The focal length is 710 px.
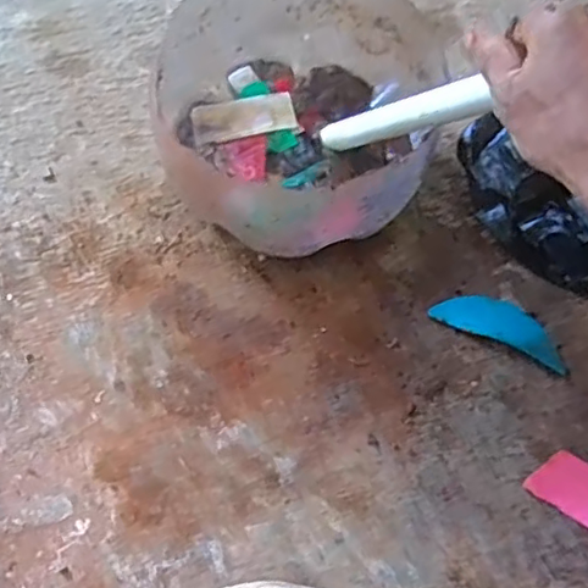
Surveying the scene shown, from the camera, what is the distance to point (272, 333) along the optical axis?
62.2 centimetres

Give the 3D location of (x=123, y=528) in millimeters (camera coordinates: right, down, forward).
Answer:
(-135, 186, 542)

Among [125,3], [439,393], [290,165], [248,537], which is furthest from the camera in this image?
[125,3]

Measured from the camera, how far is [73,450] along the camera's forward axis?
1.848 feet

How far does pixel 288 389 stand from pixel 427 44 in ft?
1.057

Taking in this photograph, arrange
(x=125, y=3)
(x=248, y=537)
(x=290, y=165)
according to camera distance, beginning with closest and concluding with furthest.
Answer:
(x=248, y=537) < (x=290, y=165) < (x=125, y=3)

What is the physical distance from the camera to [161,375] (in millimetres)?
596

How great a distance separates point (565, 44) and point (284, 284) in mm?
316

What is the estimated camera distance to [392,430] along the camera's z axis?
1.937 feet

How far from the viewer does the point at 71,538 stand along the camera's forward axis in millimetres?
536

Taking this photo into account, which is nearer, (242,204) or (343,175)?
(242,204)

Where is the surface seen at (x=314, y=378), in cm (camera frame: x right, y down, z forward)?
(1.6, 7.4, 60.4)

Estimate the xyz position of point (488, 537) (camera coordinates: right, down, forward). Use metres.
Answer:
(0.152, 0.193, 0.553)

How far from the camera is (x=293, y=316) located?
0.630 meters

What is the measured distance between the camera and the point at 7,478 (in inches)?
21.66

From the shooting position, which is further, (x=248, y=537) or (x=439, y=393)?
(x=439, y=393)

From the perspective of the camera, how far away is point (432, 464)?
1.899 feet

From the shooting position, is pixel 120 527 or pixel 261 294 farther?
pixel 261 294

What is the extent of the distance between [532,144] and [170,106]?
375 millimetres

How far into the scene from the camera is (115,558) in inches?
20.95

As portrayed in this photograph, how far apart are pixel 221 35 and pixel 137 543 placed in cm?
46.6

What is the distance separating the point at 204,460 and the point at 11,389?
0.174 metres

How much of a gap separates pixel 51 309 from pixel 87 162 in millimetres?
158
